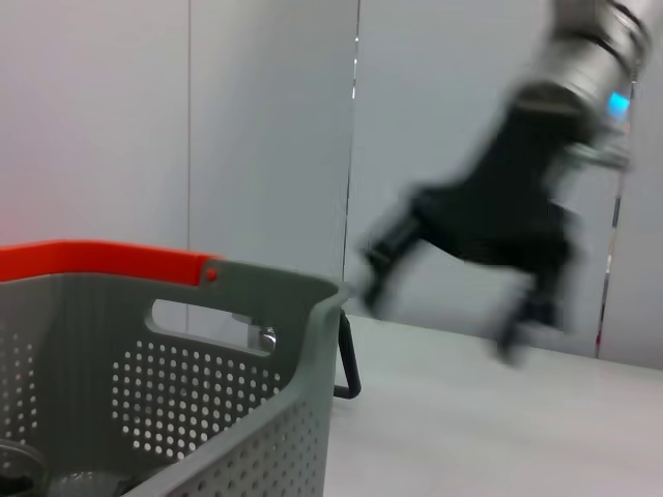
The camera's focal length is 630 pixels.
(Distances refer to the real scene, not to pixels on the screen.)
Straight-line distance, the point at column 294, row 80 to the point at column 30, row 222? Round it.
Approximately 43 cm

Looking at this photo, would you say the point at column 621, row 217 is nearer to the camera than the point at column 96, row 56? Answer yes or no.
No

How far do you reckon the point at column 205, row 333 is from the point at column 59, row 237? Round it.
Approximately 24 cm

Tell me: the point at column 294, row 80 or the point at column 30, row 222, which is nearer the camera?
The point at column 30, row 222

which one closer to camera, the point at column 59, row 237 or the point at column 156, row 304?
The point at column 59, row 237

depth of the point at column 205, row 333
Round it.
Approximately 71 cm

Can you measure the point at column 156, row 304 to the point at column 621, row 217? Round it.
Approximately 63 cm

